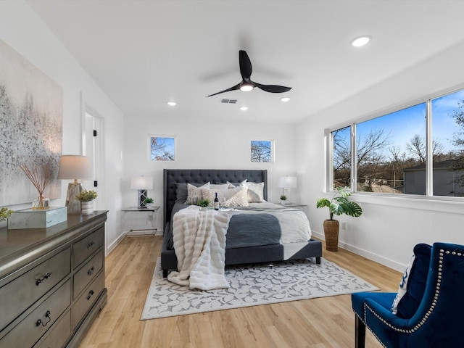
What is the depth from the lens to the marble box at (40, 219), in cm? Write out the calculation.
Opposite edges: (6, 220), (67, 216)
Actual span parallel to the image plane ≈ 36.9 cm
Span in pixels = sqrt((67 - 6)^2 + (220 - 216)^2) = 61 px
Focal length ≈ 240 px
Distance from the camera = focal length * actual span / span in pixels = 240 * 36.9 / 61 = 145.2 cm
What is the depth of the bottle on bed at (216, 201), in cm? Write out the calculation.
Opposite edges: (216, 192), (216, 210)
Actual span parallel to the image plane ≈ 28.7 cm
Span in pixels = 210 - 192 = 18 px
Distance from the camera = focal length * actual span / span in pixels = 240 * 28.7 / 18 = 382.7 cm
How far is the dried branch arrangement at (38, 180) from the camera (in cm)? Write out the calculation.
Opposite edges: (40, 158), (40, 209)
Actual span parallel to the image plane ≈ 40.0 cm
Span in pixels = 209 - 158 = 51 px
Distance from the camera = focal length * actual span / span in pixels = 240 * 40.0 / 51 = 188.2 cm
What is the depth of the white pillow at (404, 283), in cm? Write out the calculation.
Opposite edges: (414, 254), (393, 314)
Actual span parallel to the image plane ≈ 29.1 cm
Span in pixels = sqrt((414 - 393)^2 + (314 - 254)^2) = 64 px
Distance from the camera = focal length * actual span / span in pixels = 240 * 29.1 / 64 = 109.1 cm
